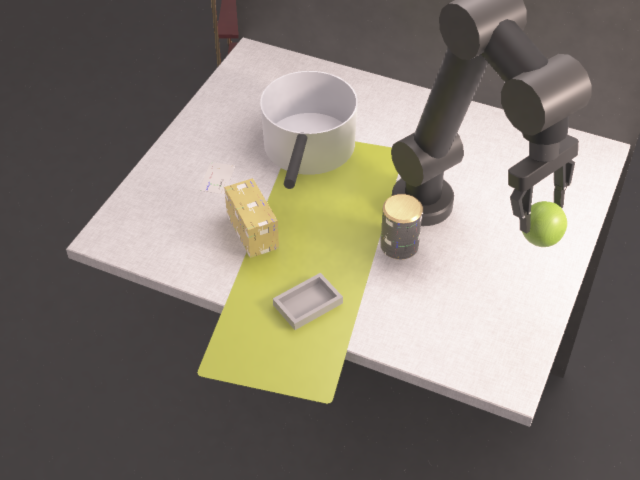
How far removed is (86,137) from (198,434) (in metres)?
1.269

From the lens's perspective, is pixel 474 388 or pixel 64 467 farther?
pixel 64 467

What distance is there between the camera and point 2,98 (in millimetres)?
3583

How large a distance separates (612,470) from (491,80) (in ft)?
3.580

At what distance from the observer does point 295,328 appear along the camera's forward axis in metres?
1.797

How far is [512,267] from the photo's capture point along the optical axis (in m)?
1.900

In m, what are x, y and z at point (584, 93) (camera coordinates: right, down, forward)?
(0.407, -0.225, 1.539)

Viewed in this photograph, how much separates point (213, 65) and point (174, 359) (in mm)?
1330

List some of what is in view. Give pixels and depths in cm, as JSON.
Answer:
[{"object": "tray", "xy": [307, 301], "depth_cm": 184.1}, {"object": "pot", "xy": [308, 113], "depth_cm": 219.6}]

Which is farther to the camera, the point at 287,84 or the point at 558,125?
the point at 287,84

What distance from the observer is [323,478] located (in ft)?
8.401

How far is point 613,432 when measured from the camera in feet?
8.694

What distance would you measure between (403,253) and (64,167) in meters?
1.784

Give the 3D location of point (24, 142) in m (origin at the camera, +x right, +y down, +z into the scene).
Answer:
(-1.011, -0.334, 3.425)

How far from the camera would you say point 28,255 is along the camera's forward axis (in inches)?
121.12

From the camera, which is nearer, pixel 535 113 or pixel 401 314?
pixel 535 113

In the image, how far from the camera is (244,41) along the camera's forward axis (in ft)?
7.806

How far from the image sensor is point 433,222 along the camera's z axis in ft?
6.439
